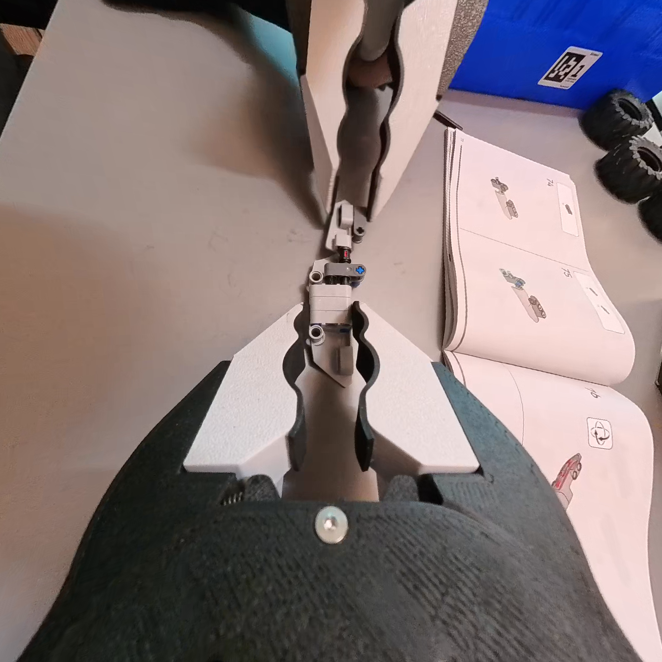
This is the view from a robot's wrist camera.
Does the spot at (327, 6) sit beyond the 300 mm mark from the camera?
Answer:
No
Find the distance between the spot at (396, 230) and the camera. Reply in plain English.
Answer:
About 192 mm from the camera.
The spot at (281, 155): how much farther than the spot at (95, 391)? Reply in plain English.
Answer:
Looks like 64 mm.
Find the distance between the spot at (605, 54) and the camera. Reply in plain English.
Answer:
Depth: 243 mm.
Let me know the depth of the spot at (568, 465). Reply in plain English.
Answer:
Its depth is about 155 mm.
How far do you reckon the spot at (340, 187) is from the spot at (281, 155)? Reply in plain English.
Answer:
~45 mm
